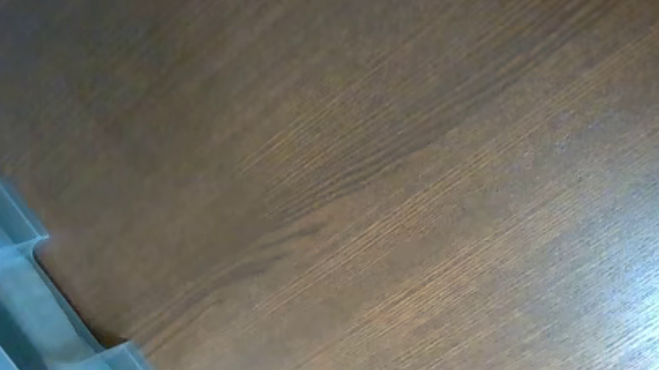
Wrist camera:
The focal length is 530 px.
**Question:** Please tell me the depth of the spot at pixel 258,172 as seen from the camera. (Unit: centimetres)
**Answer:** 38.9 cm

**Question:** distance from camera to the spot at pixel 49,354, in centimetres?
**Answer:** 40.4 cm

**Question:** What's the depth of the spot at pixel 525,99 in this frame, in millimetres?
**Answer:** 339 mm

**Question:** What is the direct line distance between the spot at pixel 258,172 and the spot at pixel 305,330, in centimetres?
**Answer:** 12.1 cm

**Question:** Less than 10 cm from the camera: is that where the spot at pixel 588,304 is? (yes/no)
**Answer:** no

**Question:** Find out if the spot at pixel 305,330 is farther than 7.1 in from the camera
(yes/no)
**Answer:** yes

